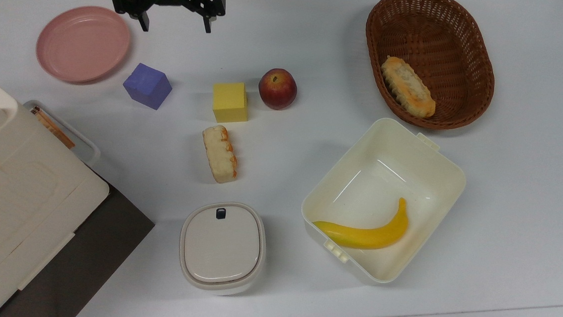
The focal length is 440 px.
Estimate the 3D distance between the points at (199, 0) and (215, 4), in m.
0.03
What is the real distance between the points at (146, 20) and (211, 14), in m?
0.10
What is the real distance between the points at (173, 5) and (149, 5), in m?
0.03
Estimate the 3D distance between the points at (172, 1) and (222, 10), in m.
0.07
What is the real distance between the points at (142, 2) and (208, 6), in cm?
8.9
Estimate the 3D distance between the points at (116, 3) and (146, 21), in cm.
6.1
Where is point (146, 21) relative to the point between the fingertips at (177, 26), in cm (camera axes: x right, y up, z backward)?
-4.2, 0.5, 1.4
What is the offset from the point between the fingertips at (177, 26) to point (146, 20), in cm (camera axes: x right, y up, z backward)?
-4.3, 0.5, 1.4
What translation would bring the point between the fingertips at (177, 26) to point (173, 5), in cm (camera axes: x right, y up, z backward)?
1.2, 1.4, 6.2
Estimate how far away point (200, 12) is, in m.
0.63
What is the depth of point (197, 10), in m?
0.62
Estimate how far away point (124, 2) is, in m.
0.62
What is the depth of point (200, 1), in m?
0.62
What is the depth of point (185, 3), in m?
0.60
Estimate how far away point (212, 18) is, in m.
0.66
